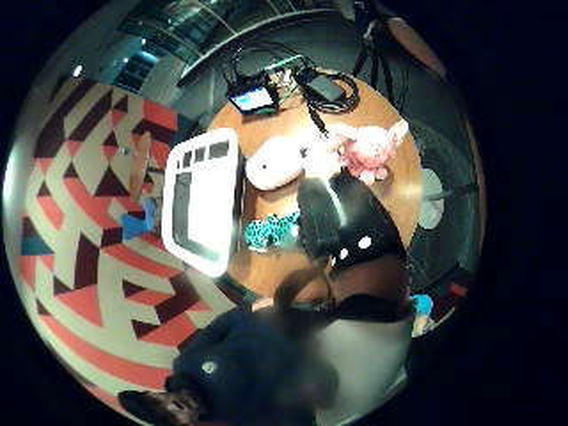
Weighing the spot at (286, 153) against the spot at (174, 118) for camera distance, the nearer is the spot at (286, 153).
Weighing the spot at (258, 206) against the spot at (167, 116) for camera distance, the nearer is the spot at (258, 206).
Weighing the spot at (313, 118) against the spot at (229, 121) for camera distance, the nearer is the spot at (313, 118).
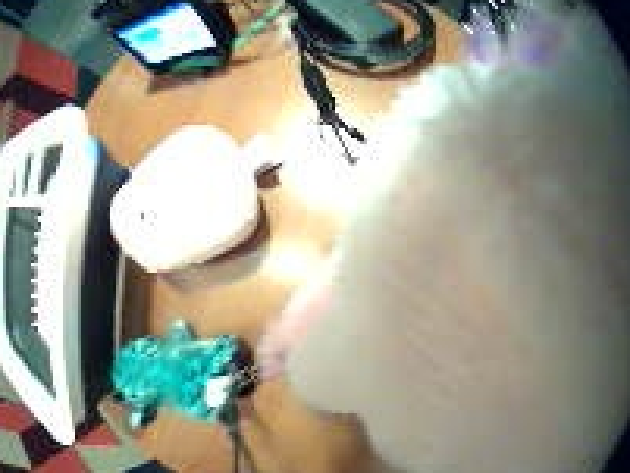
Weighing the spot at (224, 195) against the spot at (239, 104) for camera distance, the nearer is the spot at (224, 195).
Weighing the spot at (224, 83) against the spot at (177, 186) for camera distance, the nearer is the spot at (177, 186).
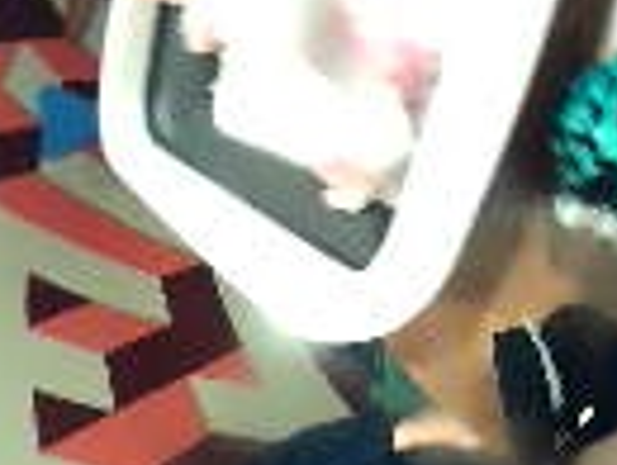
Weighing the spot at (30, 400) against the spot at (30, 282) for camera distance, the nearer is the spot at (30, 400).
